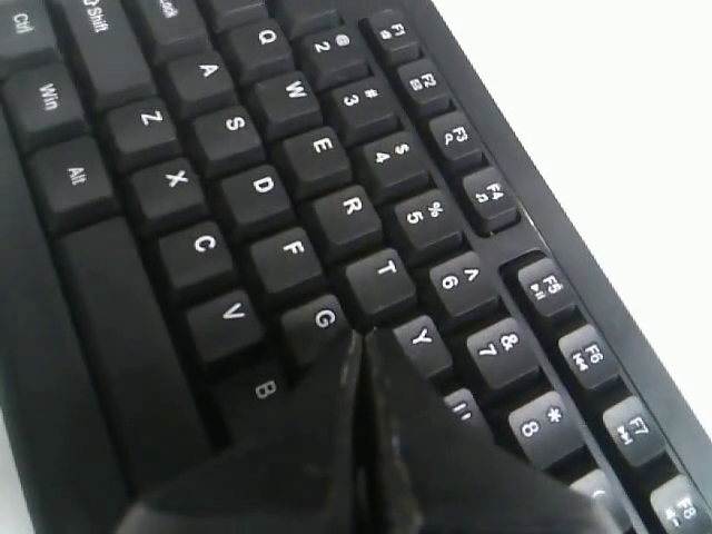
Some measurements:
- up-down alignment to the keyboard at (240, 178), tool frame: Up 4.1 centimeters
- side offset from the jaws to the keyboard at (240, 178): Left 3.0 centimeters
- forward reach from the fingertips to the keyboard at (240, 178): 3.5 centimeters
